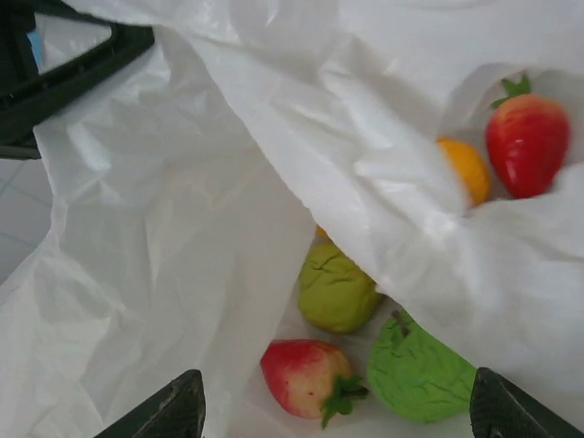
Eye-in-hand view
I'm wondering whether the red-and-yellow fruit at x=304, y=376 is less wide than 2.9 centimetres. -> No
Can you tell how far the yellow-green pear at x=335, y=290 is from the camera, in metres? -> The depth is 0.282 metres.
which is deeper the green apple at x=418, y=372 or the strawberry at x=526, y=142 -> The strawberry, it's more distant.
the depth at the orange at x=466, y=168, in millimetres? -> Roughly 282 millimetres from the viewpoint.
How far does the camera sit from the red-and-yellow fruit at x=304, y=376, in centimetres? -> It's 25.7 centimetres away.
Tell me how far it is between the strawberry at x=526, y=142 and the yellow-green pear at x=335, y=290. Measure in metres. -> Estimated: 0.165 metres.
